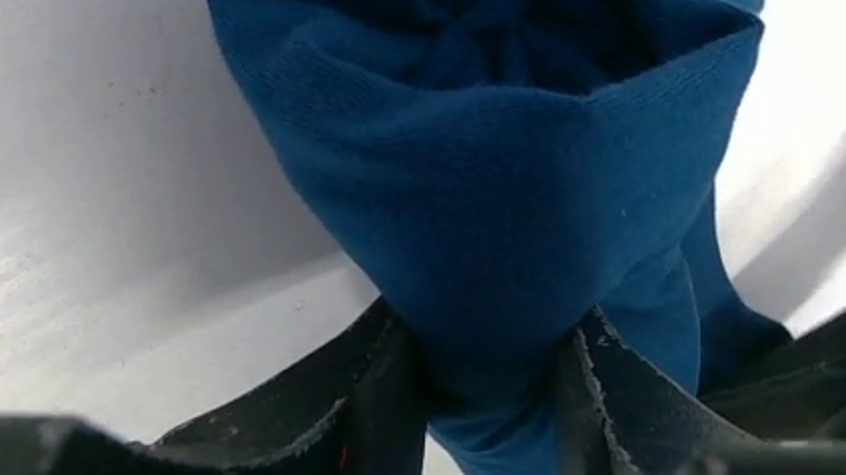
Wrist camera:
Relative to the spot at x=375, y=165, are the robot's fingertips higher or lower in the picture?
Lower.
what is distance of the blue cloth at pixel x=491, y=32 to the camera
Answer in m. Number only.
0.140
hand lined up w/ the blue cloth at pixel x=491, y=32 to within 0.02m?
Nope.
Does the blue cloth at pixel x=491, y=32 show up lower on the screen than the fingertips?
Nope.
